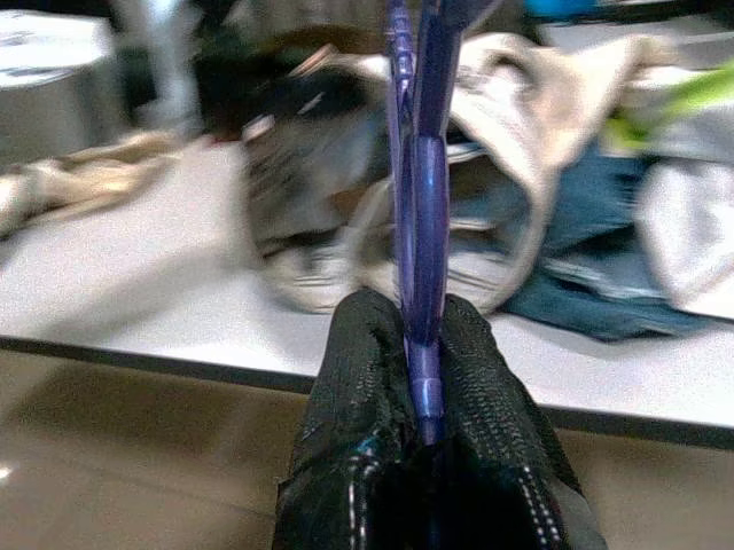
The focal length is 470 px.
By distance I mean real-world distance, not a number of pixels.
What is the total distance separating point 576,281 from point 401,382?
0.803ft

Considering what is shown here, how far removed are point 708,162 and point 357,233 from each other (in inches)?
9.80

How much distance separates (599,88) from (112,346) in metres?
0.415

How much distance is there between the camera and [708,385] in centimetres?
22.5

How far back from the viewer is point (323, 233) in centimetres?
34.3

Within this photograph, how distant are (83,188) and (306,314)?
0.377 metres

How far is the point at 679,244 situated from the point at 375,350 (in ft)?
0.934

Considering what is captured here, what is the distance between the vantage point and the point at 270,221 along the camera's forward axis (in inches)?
12.74

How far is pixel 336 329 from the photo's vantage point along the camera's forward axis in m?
0.078

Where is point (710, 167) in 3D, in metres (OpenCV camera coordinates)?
(0.232, -0.070, 0.316)

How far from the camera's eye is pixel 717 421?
0.689ft

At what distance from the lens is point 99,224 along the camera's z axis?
0.512 metres

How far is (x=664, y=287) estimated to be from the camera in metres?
0.272

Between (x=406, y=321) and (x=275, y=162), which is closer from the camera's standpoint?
(x=406, y=321)

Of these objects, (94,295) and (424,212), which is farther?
(94,295)

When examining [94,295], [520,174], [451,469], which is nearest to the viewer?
[451,469]

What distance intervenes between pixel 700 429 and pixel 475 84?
23.7 cm

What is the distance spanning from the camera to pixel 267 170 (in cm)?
31.0

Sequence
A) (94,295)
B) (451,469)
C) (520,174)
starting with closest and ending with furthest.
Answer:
(451,469)
(520,174)
(94,295)

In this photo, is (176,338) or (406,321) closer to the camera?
(406,321)

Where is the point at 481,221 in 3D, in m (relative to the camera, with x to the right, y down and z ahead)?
(0.073, -0.032, 0.302)

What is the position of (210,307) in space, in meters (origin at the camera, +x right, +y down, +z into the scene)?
(-0.117, 0.027, 0.343)

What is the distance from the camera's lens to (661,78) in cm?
41.3
